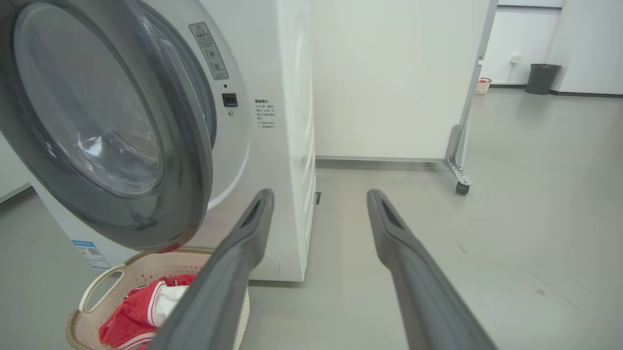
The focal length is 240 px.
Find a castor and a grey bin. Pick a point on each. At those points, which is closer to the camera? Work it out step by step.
Castor: at (462, 190), depth ≈ 92.3 cm
Grey bin: at (542, 78), depth ≈ 247.0 cm
Depths: 92.3 < 247.0
Closer to the camera: castor
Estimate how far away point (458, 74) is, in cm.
84.7
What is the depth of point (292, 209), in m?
0.473
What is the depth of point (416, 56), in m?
0.835
